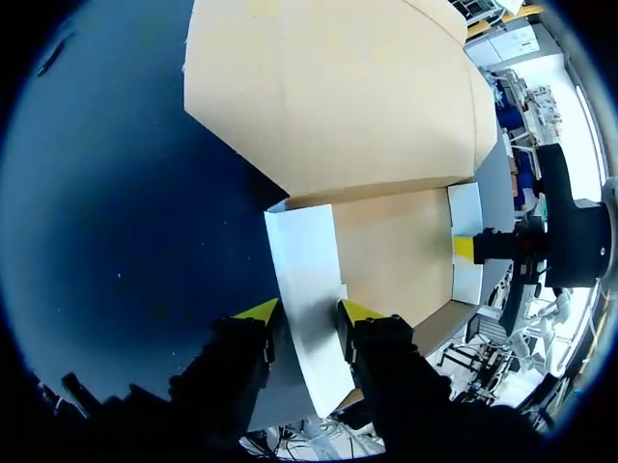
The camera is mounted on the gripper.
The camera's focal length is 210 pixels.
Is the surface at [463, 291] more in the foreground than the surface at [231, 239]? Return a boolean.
False
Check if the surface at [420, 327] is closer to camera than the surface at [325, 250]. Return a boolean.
False
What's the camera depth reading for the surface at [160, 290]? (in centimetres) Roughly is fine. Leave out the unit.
9
